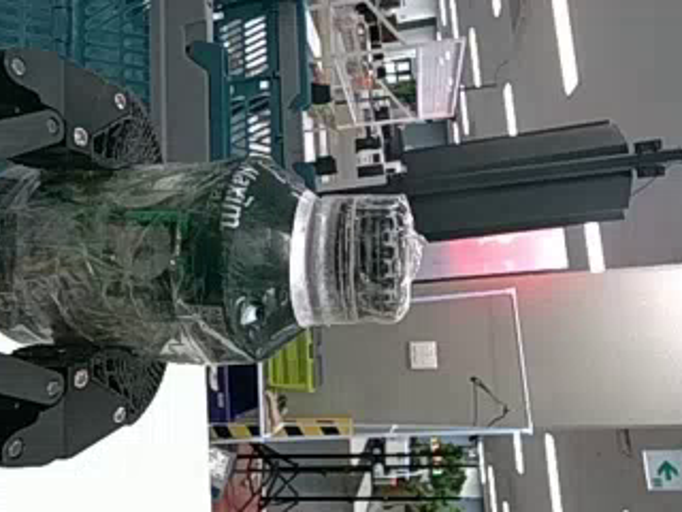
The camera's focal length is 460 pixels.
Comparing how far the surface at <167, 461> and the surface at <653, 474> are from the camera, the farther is the surface at <653, 474>.
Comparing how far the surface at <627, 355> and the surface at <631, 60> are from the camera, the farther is the surface at <631, 60>.
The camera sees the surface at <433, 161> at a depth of 1.63 metres.
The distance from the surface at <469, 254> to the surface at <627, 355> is 0.81 metres.
